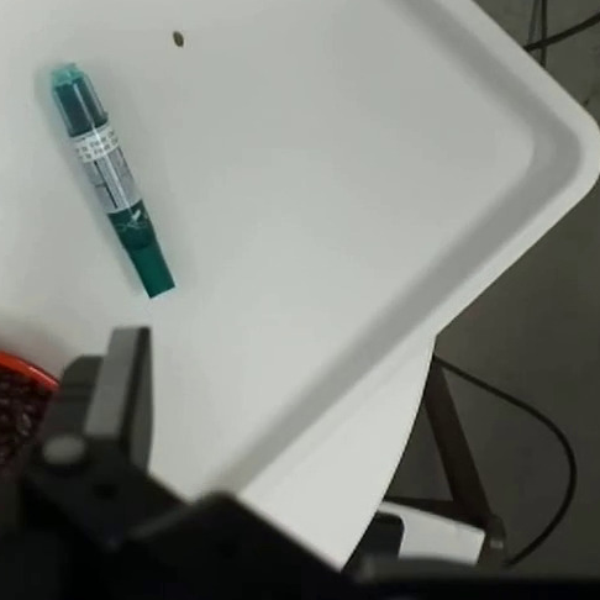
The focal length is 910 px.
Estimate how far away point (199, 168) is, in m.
0.486
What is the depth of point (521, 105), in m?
0.467
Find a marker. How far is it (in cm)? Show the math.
Position in the image: (93, 137)
Edge pixels: (61, 67), (162, 291)
Apparent span = √((162 − 61)² + (291 − 67)²) = 246 px
Actual span ≈ 12.8 cm
Depth = focal length × actual span / apparent span = 910 × 12.8 / 246 = 47.3 cm
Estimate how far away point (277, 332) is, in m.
0.513
